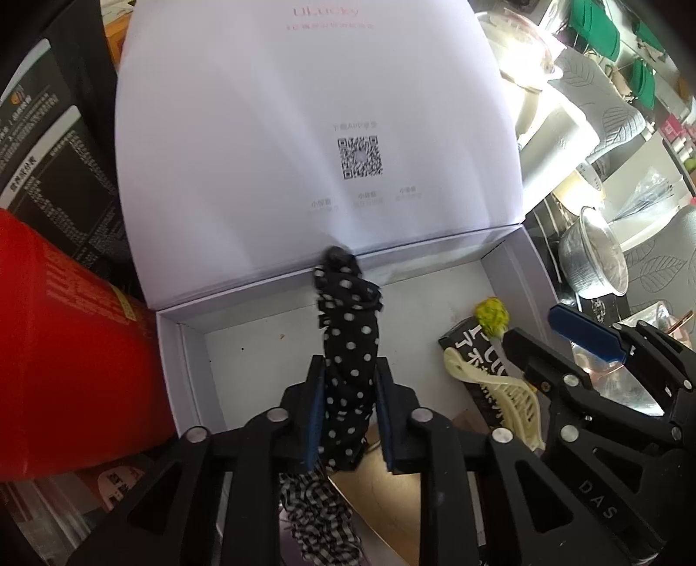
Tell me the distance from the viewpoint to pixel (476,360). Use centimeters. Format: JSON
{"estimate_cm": 15.1}

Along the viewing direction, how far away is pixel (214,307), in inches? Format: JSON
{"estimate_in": 4.7}

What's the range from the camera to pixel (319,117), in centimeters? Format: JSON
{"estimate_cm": 9.7}

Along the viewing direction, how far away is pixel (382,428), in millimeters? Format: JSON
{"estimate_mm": 80}

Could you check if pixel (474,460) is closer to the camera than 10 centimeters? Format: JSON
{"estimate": true}

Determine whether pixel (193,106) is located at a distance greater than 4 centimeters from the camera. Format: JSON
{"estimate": true}

